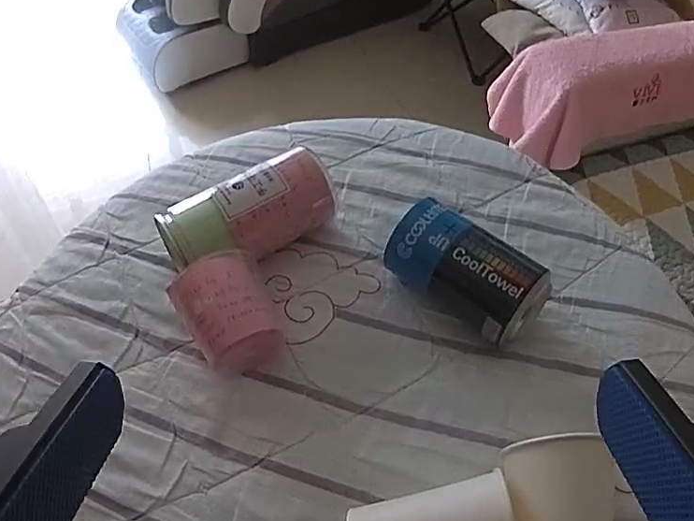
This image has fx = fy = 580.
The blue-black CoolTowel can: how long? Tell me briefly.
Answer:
Looks like 11.5 cm.
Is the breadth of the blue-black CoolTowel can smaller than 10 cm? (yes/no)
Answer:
Yes
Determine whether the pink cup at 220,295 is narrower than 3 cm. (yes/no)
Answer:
No
